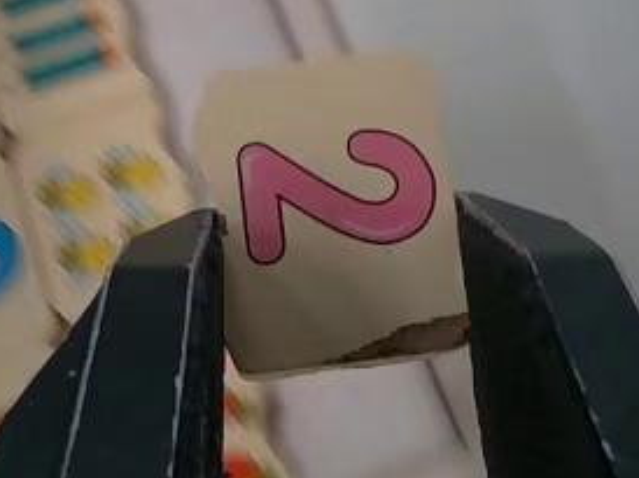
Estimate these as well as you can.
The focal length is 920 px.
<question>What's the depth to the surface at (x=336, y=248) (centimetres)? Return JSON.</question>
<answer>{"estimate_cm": 9.7}</answer>
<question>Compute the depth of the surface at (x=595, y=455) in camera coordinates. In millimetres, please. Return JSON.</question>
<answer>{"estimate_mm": 65}</answer>
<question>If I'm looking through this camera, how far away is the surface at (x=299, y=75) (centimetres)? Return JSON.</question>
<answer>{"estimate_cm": 10.3}</answer>
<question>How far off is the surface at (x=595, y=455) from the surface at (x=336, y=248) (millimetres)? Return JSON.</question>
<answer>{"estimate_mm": 38}</answer>
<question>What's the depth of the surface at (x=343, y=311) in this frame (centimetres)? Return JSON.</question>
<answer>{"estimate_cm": 9.5}</answer>
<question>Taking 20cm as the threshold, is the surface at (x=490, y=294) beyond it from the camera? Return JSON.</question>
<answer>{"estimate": false}</answer>
